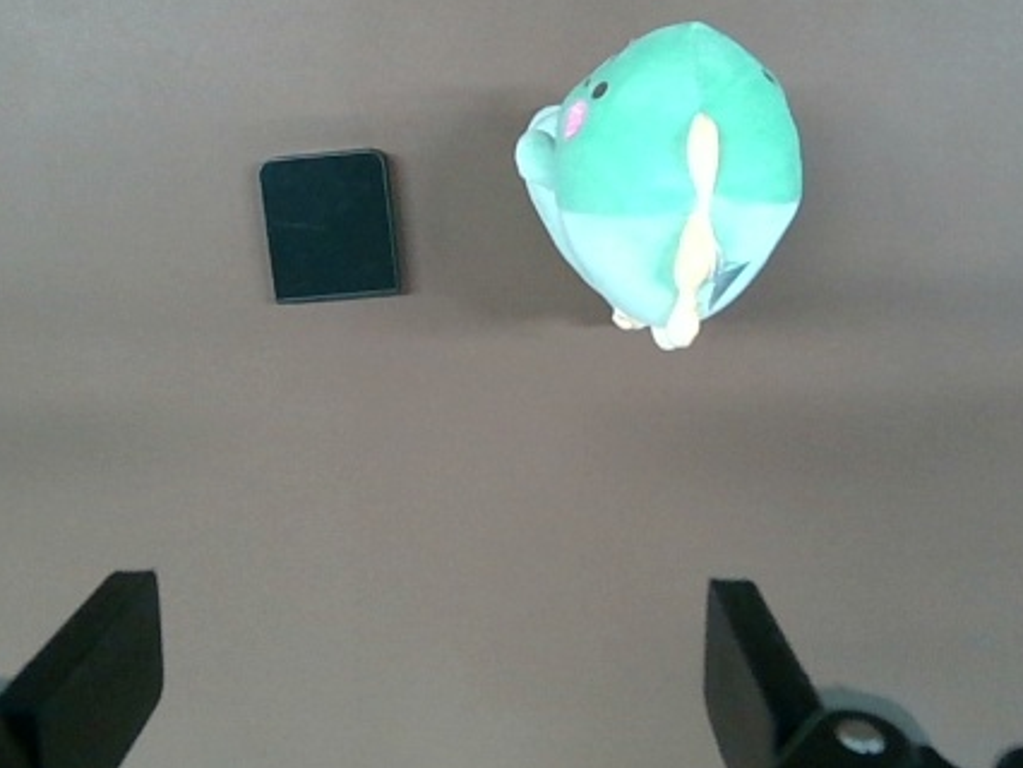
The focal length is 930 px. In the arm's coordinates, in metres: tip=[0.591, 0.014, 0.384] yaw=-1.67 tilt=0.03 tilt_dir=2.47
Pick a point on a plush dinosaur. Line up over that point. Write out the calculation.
Plush dinosaur: at (675, 178)
Where the gripper would land: (488, 272)
Gap right in the image ~ 0.076 m
Gap up in the image ~ 0.063 m
Image right, in the arm's axes = (cos(yaw), sin(yaw)) = (cos(-1.67), sin(-1.67)) = (-0.099, -0.995)
Image up, in the arm's axes = (-sin(yaw), cos(yaw)) = (0.995, -0.099)
Move = gap right * image right + gap up * image up = 0.076 * (-0.099, -0.995) + 0.063 * (0.995, -0.099) = (0.055, -0.082) m
New position = tip + move = (0.591, 0.014) + (0.055, -0.082) = (0.646, -0.068) m
Length of the move = sqrt(0.055**2 + (-0.082)**2) = 0.099 m
Already lined up (within 0.02 m)? 0.099 >= 0.02, so no
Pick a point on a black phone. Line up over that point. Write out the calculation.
Black phone: at (327, 224)
Where the gripper would land: (488, 272)
Gap right in the image ~ -0.092 m
Gap up in the image ~ 0.030 m
Image right, in the arm's axes = (cos(yaw), sin(yaw)) = (cos(-1.67), sin(-1.67)) = (-0.099, -0.995)
Image up, in the arm's axes = (-sin(yaw), cos(yaw)) = (0.995, -0.099)
Move = gap right * image right + gap up * image up = -0.092 * (-0.099, -0.995) + 0.030 * (0.995, -0.099) = (0.039, 0.089) m
New position = tip + move = (0.591, 0.014) + (0.039, 0.089) = (0.630, 0.103) m
Length of the move = sqrt(0.039**2 + 0.089**2) = 0.097 m
Already lined up (within 0.02 m)? 0.097 >= 0.02, so no
